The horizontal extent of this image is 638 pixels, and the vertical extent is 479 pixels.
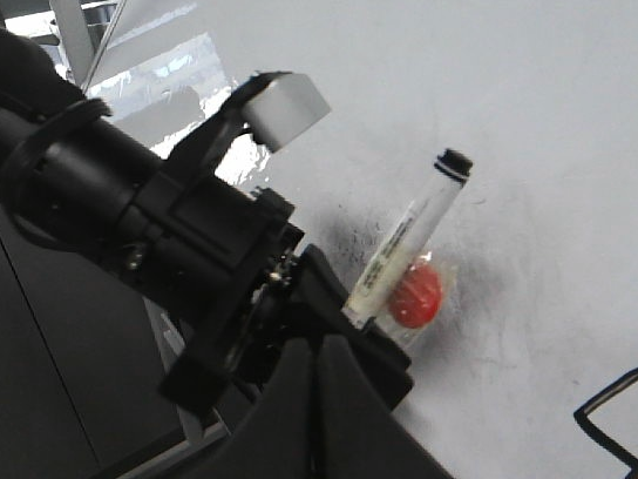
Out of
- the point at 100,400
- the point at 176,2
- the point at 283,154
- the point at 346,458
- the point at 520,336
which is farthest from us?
the point at 100,400

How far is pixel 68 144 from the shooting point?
24.1 cm

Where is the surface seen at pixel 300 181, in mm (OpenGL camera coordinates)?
(-13, 42, -417)

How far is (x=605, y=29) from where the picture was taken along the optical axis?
0.901 ft

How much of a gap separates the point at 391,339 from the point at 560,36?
0.175 meters

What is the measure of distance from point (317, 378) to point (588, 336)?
0.188 m

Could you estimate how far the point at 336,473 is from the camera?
0.250ft

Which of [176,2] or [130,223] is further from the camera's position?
[176,2]

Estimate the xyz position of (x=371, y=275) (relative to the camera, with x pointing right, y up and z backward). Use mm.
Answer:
(25, -17, -272)

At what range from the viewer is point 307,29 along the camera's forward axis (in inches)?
18.00

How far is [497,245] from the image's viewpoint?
0.951ft

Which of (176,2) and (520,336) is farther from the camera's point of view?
(176,2)

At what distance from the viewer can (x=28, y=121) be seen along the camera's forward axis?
24.3 centimetres

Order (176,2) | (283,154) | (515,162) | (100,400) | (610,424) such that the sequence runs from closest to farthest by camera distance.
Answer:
(610,424) < (515,162) < (283,154) < (176,2) < (100,400)

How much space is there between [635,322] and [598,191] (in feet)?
0.195

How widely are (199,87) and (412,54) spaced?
0.897 feet

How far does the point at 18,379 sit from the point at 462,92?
3.629 ft

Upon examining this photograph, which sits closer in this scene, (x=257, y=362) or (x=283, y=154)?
(x=257, y=362)

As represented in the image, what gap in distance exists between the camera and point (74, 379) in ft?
3.909

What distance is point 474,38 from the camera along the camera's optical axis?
13.06 inches

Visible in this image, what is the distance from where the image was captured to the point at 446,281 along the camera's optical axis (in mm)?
307

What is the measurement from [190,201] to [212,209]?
0.40 inches

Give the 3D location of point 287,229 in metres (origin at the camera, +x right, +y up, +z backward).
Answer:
(-0.015, 0.005, -0.270)
